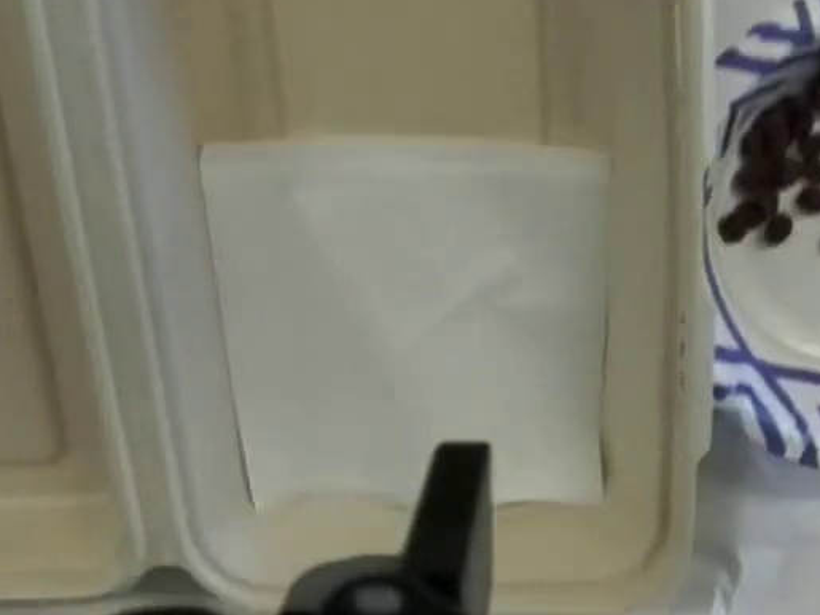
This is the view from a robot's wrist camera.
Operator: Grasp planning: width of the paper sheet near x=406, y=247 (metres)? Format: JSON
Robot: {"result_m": 0.117}
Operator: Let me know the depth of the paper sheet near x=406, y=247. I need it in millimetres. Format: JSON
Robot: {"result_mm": 353}
